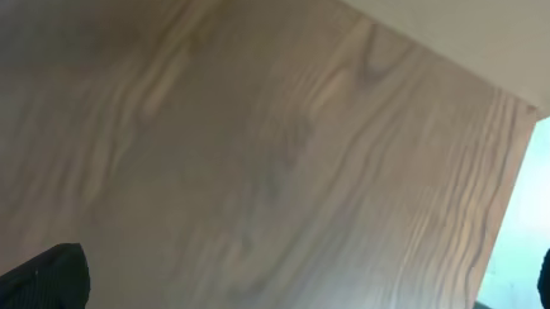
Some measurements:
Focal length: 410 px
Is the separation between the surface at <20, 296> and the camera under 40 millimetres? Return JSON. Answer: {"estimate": false}
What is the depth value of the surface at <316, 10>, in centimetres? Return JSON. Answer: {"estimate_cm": 55.2}
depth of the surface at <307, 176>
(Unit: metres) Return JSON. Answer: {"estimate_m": 0.505}
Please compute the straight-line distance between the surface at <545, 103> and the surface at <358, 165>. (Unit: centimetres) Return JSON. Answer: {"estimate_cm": 27.5}
